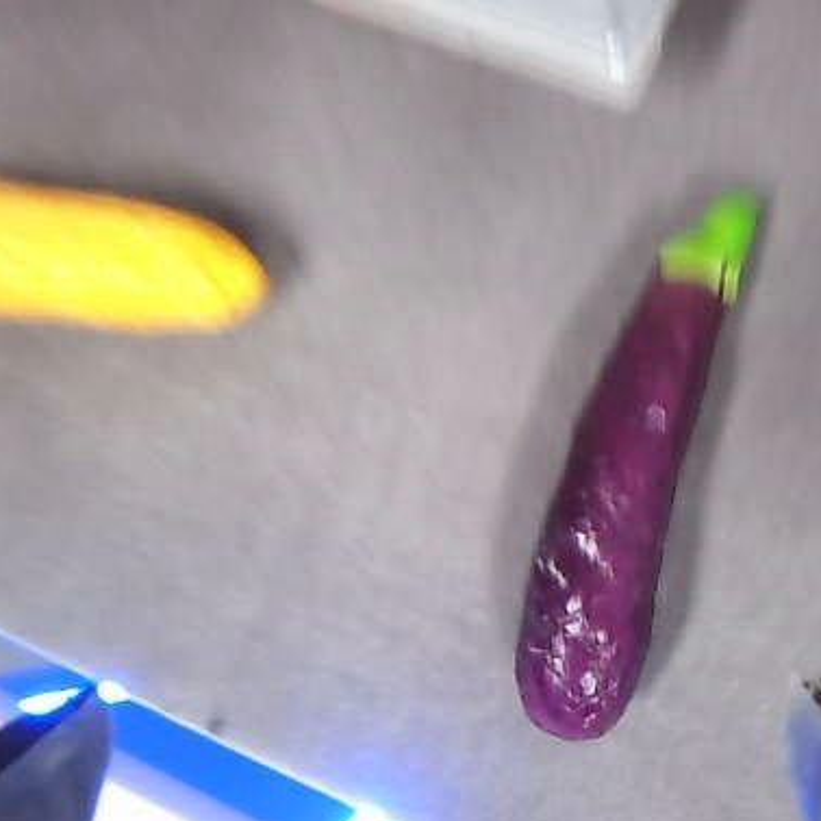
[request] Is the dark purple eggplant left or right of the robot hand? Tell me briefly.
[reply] Aligning the TCP with the dark purple eggplant requires a shift to the right.
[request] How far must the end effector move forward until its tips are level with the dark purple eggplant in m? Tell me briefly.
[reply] The gripper's remaining advance to be level with the dark purple eggplant is 0.166 metres.
